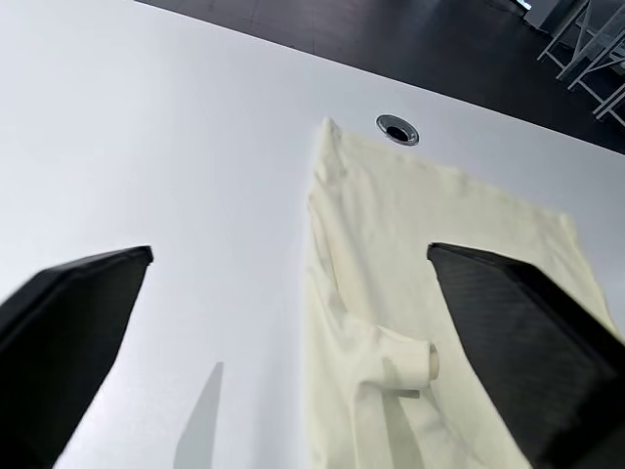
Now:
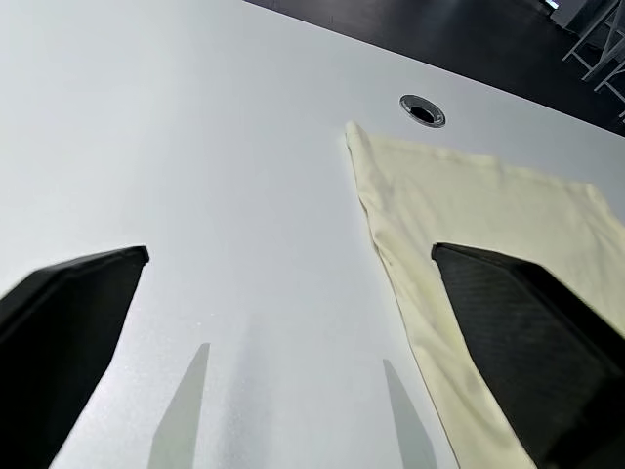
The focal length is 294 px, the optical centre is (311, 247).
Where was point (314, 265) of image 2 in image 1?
[301, 285]
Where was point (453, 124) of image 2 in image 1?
[426, 141]
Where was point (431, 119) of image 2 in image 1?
[405, 138]
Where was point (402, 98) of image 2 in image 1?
[379, 118]
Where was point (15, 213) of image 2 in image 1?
[24, 253]
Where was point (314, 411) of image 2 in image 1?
[304, 419]
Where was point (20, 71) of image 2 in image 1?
[15, 110]
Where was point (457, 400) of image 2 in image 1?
[429, 401]
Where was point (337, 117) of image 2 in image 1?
[318, 141]
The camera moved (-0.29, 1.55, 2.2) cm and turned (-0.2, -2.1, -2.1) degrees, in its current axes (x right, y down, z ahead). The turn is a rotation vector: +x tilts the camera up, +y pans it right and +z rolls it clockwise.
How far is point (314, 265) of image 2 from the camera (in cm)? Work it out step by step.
Match in image 1: (301, 285)
Lens distortion: small
Corrected for the turn = (301, 285) rotated by (0.2, 2.1, 2.1) degrees = (310, 284)
Disparity in y = 284 − 265 = 19 px
Pixels from centre = 284 − 247 = 37 px
Depth = (focal length × move down − pixels from centre × move ahead) ÷ disparity = (294 × 1.55 − 37 × 2.2) ÷ 19 = (455.7 − 81.4) ÷ 19 = 374.3 ÷ 19 = 19.7 cm
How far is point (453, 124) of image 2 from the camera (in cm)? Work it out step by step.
Match in image 1: (426, 141)
Lens distortion: small
Corrected for the turn = (426, 141) rotated by (0.2, 2.1, 2.1) degrees = (443, 143)
Disparity in y = 143 − 124 = 19 px
Pixels from centre = 143 − 247 = -104 px
Depth = (focal length × move down − pixels from centre × move ahead) ÷ disparity = (294 × 1.55 − (-104) × 2.2) ÷ 19 = (455.7 − (-228.8)) ÷ 19 = 684.5 ÷ 19 = 36.0 cm
